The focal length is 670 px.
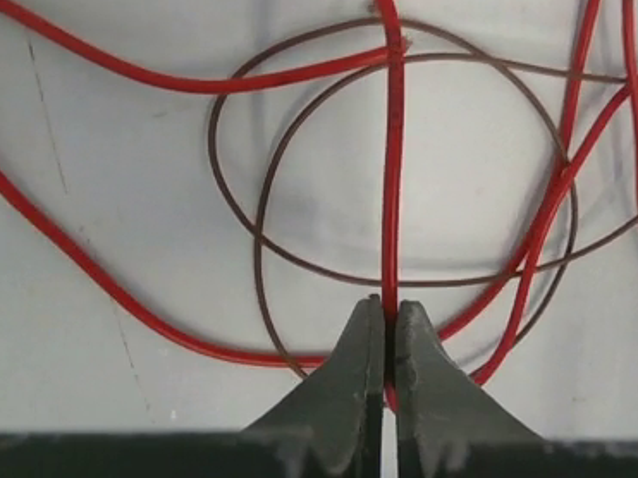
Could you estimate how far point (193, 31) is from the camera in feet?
0.516

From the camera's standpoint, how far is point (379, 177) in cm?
17.8

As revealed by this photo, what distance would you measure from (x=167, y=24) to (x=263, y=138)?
0.110 ft

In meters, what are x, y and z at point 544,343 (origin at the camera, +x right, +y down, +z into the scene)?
(0.072, 0.033, 0.209)

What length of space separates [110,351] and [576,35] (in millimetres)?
150

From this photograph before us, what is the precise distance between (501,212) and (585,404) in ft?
0.266

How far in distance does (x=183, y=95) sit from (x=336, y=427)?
0.103 metres

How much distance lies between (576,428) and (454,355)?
0.061 m

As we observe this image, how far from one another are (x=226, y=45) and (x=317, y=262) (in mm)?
59

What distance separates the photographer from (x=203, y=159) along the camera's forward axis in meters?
0.166

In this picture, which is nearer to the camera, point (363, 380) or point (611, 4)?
point (363, 380)

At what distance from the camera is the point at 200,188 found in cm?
16.8

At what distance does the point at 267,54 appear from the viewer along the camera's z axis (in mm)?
162

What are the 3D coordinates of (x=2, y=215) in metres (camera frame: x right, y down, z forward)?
(-0.070, -0.005, 0.159)

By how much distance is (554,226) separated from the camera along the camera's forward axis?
19.8 cm

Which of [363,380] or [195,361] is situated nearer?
[363,380]

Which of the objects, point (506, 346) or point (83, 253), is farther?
point (506, 346)

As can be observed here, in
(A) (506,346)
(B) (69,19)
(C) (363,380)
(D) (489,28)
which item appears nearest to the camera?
(C) (363,380)

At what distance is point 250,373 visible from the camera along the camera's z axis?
0.186 meters

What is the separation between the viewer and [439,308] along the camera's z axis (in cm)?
19.5

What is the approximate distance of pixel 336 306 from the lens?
0.186 meters

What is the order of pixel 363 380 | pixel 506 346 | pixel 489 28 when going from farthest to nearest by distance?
pixel 506 346 → pixel 489 28 → pixel 363 380

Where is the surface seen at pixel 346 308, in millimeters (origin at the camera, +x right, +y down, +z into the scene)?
(8, 19, 187)
